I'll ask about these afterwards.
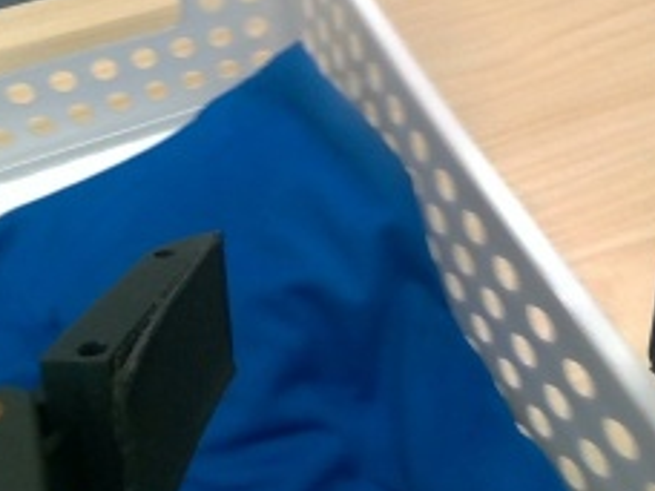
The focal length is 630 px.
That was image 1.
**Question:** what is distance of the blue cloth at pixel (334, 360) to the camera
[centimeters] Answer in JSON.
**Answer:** {"result_cm": 16.3}

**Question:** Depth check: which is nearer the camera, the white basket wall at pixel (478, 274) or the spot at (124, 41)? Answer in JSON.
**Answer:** {"result": "white basket wall at pixel (478, 274)"}

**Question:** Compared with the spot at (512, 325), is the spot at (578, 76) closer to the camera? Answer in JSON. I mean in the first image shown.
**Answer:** {"result": false}

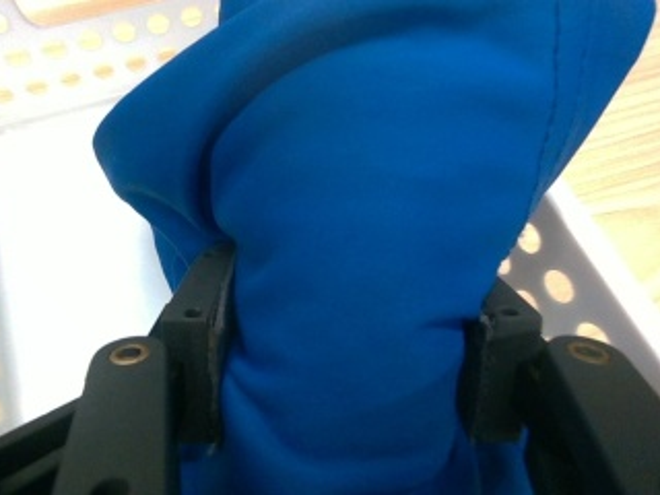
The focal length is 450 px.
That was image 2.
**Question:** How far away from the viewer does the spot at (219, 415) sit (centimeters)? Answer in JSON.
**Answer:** {"result_cm": 7.6}

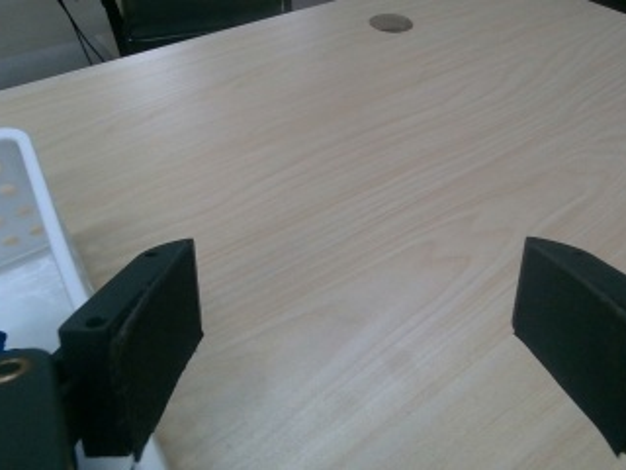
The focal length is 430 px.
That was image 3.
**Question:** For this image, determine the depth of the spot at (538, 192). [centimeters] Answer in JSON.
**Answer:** {"result_cm": 29.5}

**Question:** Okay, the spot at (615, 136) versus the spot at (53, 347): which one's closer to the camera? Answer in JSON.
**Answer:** {"result": "spot at (53, 347)"}

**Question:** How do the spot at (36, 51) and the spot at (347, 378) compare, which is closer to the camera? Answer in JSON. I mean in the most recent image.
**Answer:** {"result": "spot at (347, 378)"}

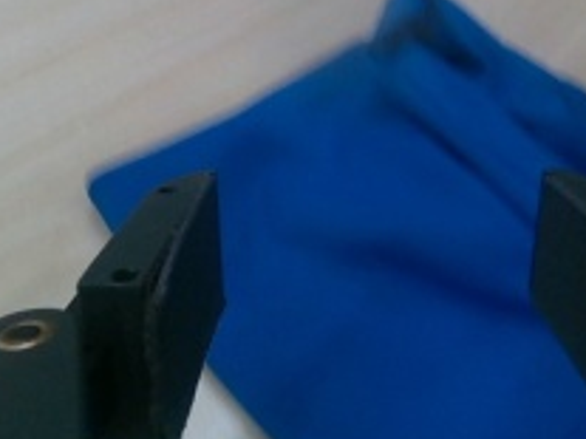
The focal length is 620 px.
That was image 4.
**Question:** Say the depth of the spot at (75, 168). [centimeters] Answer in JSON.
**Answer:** {"result_cm": 19.1}

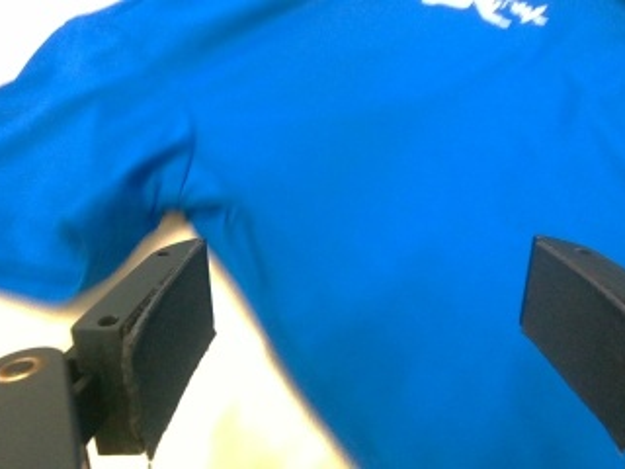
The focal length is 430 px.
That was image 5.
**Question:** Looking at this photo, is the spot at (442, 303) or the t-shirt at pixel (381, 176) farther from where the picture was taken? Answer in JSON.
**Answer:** {"result": "t-shirt at pixel (381, 176)"}

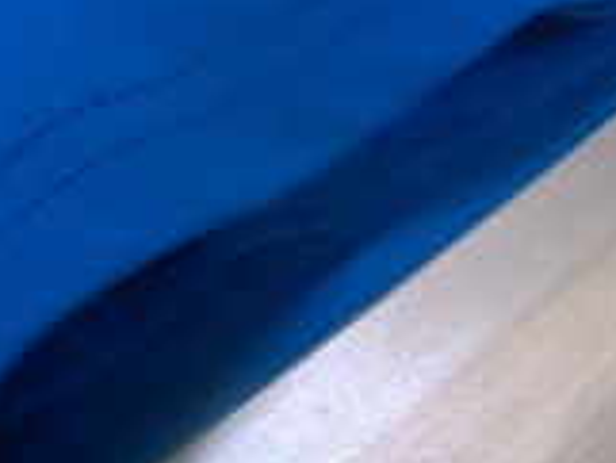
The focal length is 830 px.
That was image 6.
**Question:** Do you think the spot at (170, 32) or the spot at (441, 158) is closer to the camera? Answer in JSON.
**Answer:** {"result": "spot at (170, 32)"}

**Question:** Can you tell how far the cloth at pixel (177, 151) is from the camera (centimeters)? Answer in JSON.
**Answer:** {"result_cm": 9.1}

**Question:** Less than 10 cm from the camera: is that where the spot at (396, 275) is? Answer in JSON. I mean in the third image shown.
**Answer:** {"result": false}

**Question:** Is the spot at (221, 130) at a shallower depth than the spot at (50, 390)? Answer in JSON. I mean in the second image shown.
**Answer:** {"result": true}

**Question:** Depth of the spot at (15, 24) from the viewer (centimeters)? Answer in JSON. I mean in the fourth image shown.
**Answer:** {"result_cm": 22.5}

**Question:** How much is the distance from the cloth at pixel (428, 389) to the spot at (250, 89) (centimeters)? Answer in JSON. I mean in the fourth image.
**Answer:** {"result_cm": 11.8}

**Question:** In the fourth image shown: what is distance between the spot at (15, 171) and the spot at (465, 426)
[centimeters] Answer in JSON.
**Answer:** {"result_cm": 14.7}

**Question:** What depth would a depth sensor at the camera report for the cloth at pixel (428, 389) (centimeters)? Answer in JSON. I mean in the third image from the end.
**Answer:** {"result_cm": 15.7}

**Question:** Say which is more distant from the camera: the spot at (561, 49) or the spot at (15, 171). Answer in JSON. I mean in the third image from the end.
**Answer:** {"result": "spot at (561, 49)"}

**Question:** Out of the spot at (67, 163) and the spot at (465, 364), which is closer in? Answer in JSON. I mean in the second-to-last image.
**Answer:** {"result": "spot at (465, 364)"}

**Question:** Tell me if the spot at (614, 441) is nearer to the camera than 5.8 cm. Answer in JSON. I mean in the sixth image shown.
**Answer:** {"result": false}

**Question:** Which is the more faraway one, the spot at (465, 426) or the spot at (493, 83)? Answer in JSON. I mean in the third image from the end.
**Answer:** {"result": "spot at (493, 83)"}

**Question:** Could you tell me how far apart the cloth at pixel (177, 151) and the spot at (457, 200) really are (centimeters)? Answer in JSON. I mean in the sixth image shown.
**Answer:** {"result_cm": 4.9}

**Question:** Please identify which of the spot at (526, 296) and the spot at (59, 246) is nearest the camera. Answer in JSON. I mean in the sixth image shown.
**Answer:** {"result": "spot at (59, 246)"}

